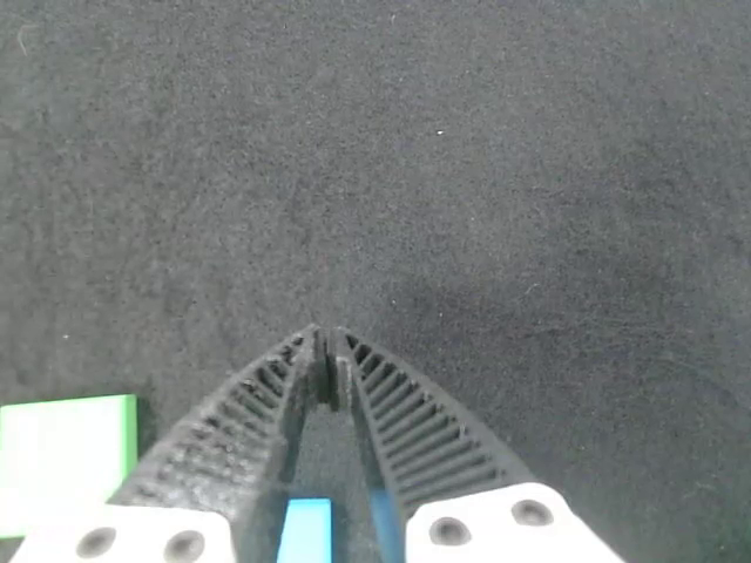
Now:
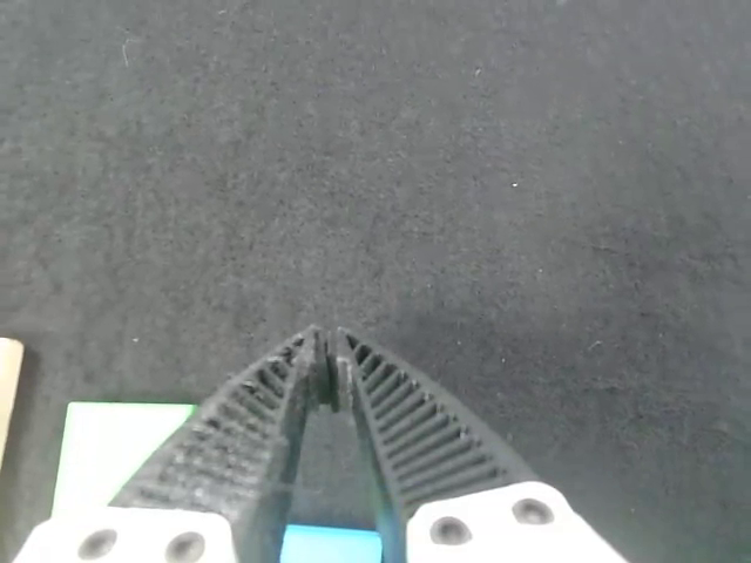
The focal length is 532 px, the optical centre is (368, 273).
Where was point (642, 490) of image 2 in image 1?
[589, 428]
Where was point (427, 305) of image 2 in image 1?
[360, 268]
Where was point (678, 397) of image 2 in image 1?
[620, 331]
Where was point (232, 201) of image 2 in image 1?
[150, 183]
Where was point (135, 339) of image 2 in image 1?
[65, 336]
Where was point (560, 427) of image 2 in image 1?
[502, 375]
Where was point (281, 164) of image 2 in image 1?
[196, 139]
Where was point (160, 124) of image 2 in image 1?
[67, 112]
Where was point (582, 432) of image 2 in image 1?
[525, 377]
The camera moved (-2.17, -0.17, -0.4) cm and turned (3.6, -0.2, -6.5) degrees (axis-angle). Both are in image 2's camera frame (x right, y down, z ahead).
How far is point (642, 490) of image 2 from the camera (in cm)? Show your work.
Same point in image 1: (589, 428)
Lens distortion: small
Without the rotation = (589, 428) rotated by (-3.6, 0.2, 6.5) degrees = (575, 490)
Shift in x = 575 - 642 = -67 px
Pixels from centre = 575 - 368 = 207 px
Depth = (focal length * move right - pixels from centre * move ahead) / shift = (532 * (-2.17) - 207 * (-0.4)) / (-67) = (-1154.44 - (-82.8)) / (-67) = -1071.64 / (-67) = 16.0 cm
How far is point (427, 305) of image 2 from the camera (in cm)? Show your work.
Same point in image 1: (360, 268)
Lens distortion: small
Without the rotation = (360, 268) rotated by (-3.6, 0.2, 6.5) degrees = (361, 301)
Shift in x = 361 - 427 = -66 px
Pixels from centre = 361 - 368 = -7 px
Depth = (focal length * move right - pixels from centre * move ahead) / shift = (532 * (-2.17) - (-7) * (-0.4)) / (-66) = (-1154.44 - 2.8) / (-66) = -1157.24 / (-66) = 17.5 cm
